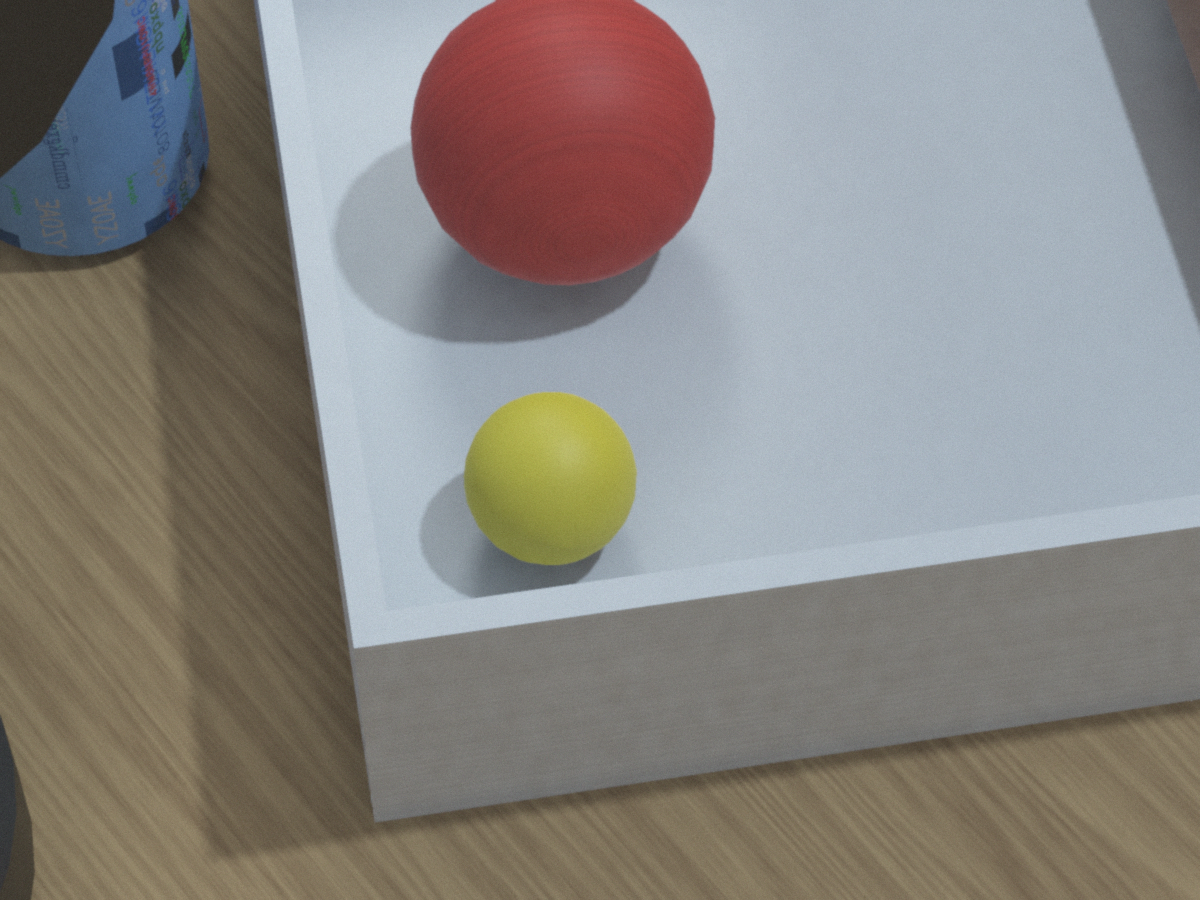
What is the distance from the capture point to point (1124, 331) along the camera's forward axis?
786 millimetres

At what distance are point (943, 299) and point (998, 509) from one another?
0.206 ft

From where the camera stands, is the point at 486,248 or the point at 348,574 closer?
the point at 348,574

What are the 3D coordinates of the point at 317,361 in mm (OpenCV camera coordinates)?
(-61, -19, 691)

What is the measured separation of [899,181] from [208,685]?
22.0 centimetres

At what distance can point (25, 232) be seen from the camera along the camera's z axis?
0.789 m

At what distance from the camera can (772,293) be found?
792 millimetres

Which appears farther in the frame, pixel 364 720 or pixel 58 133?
pixel 58 133

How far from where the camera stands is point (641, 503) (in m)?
0.757

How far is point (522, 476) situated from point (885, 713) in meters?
0.096

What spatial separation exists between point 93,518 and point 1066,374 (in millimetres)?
236

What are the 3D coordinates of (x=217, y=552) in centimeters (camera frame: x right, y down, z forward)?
(-9.0, 2.4, 75.2)

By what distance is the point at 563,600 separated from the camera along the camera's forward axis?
0.657m

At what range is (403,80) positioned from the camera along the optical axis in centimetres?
83.1

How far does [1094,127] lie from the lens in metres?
0.823

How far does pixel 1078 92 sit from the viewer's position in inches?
32.65

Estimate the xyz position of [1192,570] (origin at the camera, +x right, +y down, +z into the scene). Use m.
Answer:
(0.126, 0.026, 0.682)

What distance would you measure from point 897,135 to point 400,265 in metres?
0.133

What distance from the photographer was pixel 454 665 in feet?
2.174

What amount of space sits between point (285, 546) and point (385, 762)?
0.268ft
